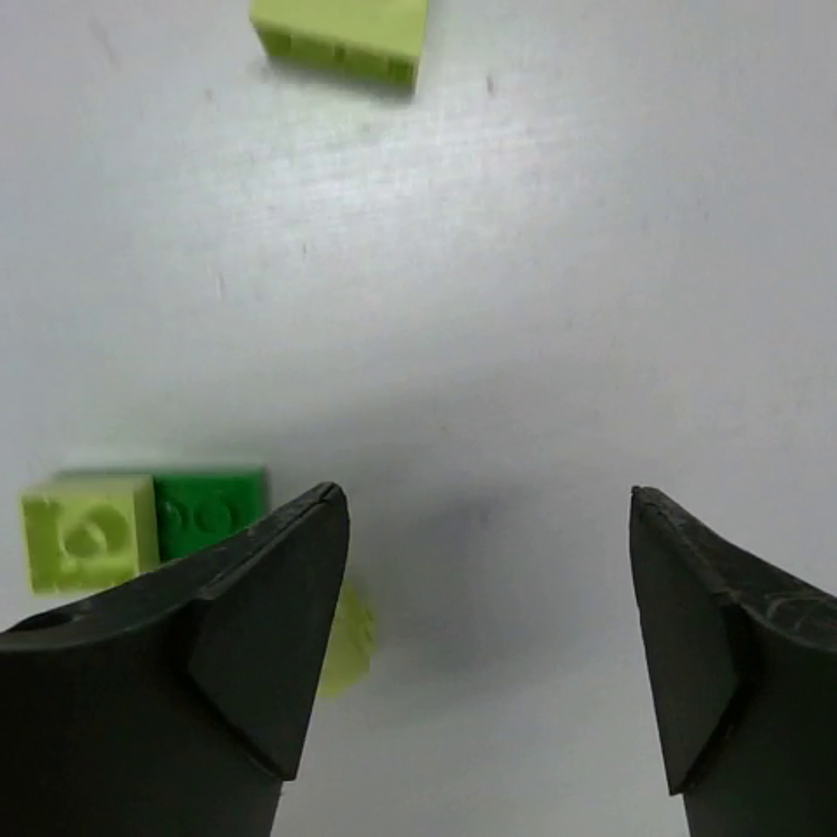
With x counting up from the image's left edge, would assigning the yellow-green lego located at 370,39's x to the dark green square lego located at 203,510 by mistake give an x that is too small or too large?
too large
If you removed whichever of the yellow-green lego located at 370,39 or the dark green square lego located at 203,510 is further left in the image, which would remain?
the yellow-green lego
If the image is revealed gradually from the bottom up, which of the dark green square lego located at 203,510 or the yellow-green lego located at 370,39 appears last?
the yellow-green lego
